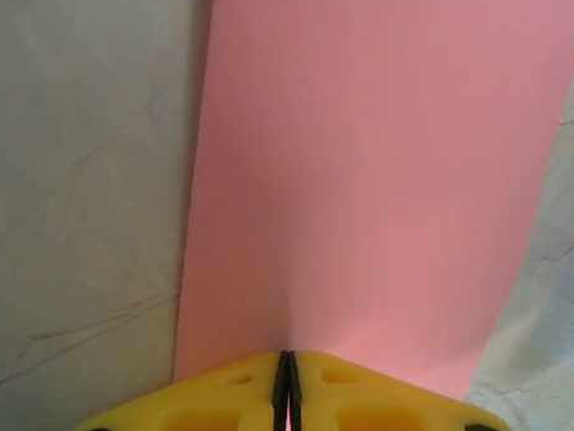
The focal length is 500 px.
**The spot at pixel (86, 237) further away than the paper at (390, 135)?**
no

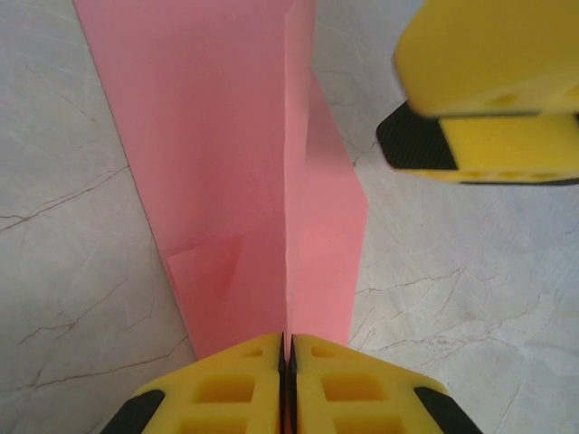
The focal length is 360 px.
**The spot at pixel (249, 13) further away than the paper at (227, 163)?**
yes

